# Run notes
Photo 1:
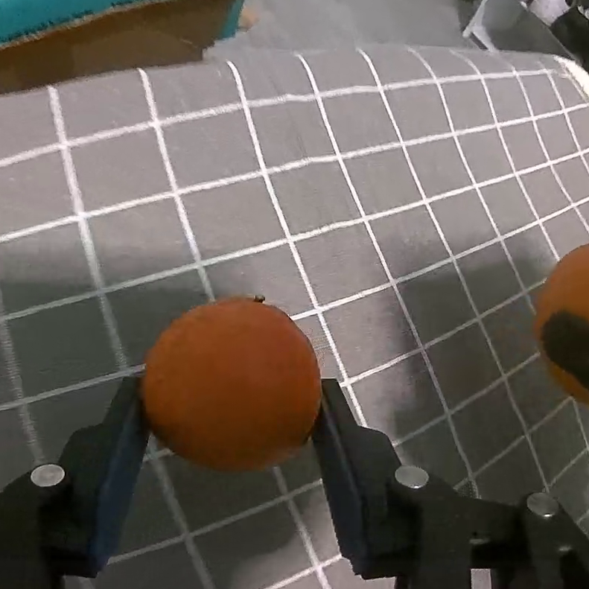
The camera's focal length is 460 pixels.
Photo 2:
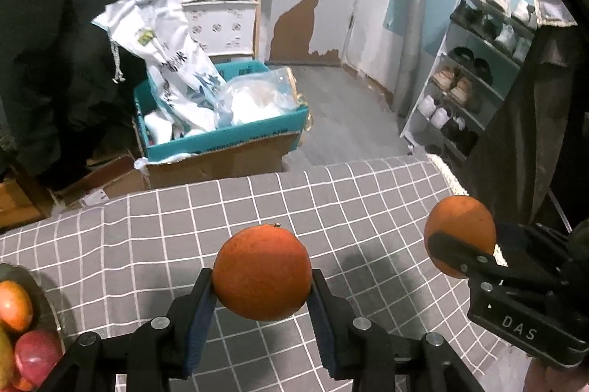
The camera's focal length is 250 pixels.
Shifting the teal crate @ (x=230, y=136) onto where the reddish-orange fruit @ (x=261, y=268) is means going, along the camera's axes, 2.3 inches right, 6.5 inches down and 15.0 inches back.
